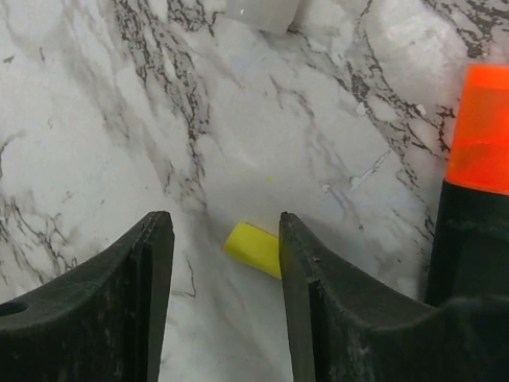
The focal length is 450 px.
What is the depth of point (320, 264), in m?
0.095
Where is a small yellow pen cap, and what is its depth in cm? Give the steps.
Pixel: (255, 247)
Endpoints: (250, 265), (267, 232)
Span in the image = √((267 - 250)² + (265 - 232)²) = 37 px
True span ≈ 1.3 cm
Depth = focal length × true span / span in the image = 450 × 1.3 / 37 = 15.8 cm
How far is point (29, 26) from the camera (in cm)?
18.7
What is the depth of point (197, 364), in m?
0.178
